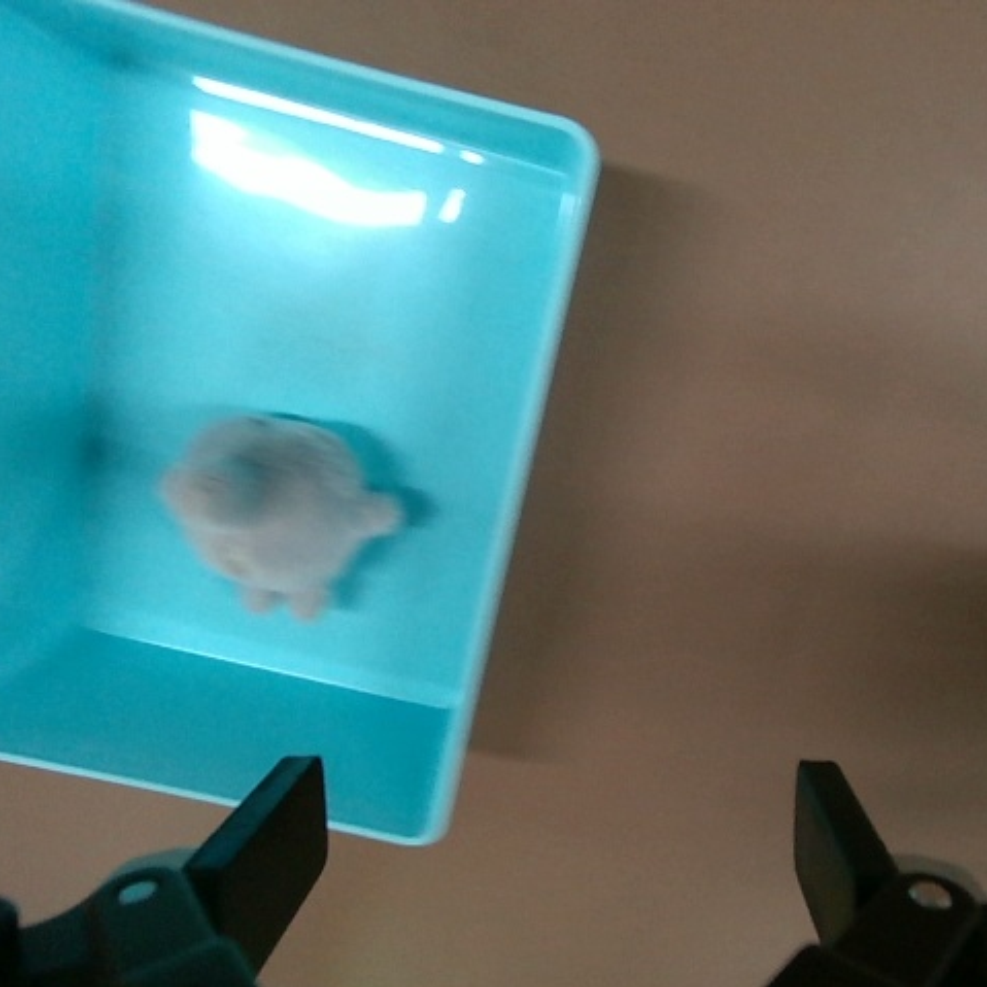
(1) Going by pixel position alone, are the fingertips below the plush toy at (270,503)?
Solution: Yes.
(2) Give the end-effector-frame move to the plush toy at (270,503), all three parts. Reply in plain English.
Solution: Move the gripper 141 mm left, 45 mm up and 195 mm forward.
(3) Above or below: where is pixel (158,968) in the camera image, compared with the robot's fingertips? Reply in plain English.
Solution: In the camera image, pixel (158,968) is below the robot's fingertips.
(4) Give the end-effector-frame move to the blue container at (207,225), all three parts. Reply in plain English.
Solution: Move the gripper 184 mm left, 176 mm up and 232 mm forward.
